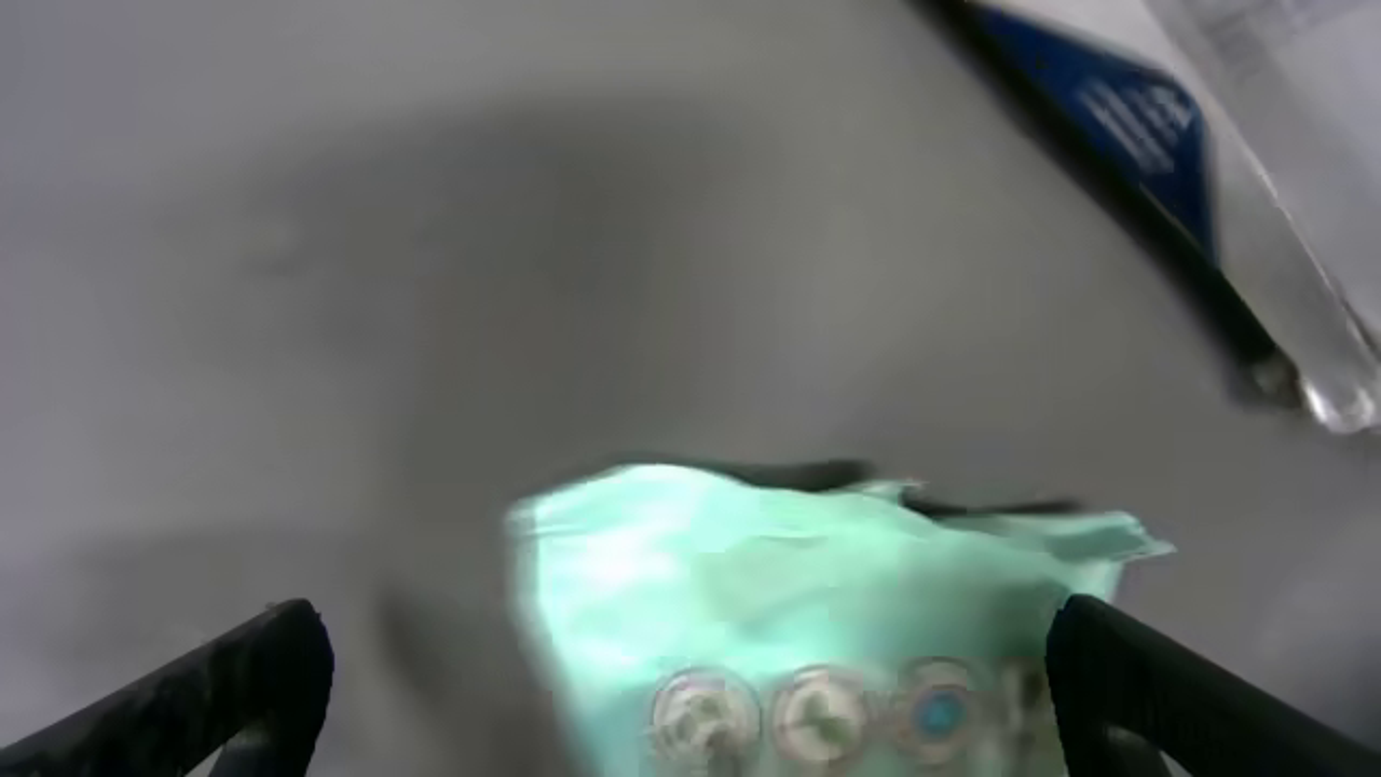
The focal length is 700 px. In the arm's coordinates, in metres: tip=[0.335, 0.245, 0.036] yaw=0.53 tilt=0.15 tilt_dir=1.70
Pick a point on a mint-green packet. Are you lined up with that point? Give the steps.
Mint-green packet: pixel (803, 581)
Spot straight below the gripper: (686, 623)
Offset right in the image ≈ 0.017 m
Offset up in the image ≈ 0.005 m
Image right, in the arm's axes = (cos(yaw), sin(yaw)) = (cos(0.53), sin(0.53)) = (0.863, 0.506)
Image up, in the arm's axes = (-sin(yaw), cos(yaw)) = (-0.506, 0.863)
Move = offset right × image right + offset up × image up = 0.017 × (0.863, 0.506) + 0.005 × (-0.506, 0.863) = (0.012, 0.013) m
Goal = tip + move = (0.335, 0.245) + (0.012, 0.013) = (0.347, 0.258) m
Distance to move = √(0.012² + 0.013²) = 0.018 m
Lined up (within 0.02 m)? 0.018 < 0.02, so yes
